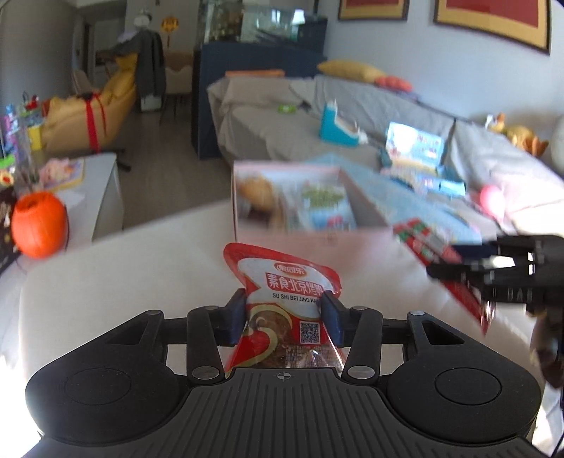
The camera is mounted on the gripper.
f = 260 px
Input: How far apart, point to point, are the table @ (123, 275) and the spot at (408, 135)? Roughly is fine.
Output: around 110cm
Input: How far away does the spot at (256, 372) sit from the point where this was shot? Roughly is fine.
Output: around 6cm
